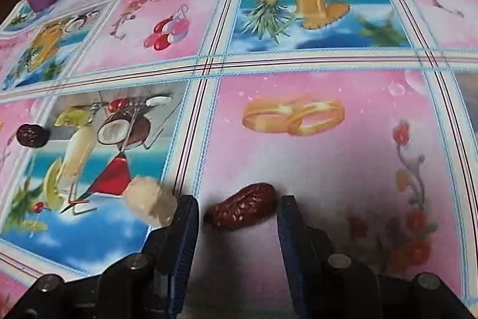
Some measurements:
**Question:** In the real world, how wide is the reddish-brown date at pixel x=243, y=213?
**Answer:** 1.6 centimetres.

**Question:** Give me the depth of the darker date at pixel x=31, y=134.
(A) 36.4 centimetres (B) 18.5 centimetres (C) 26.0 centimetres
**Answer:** B

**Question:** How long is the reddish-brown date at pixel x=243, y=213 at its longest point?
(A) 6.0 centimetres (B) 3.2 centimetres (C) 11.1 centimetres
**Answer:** B

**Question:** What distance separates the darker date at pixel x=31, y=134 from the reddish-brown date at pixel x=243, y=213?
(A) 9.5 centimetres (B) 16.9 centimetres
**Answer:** B

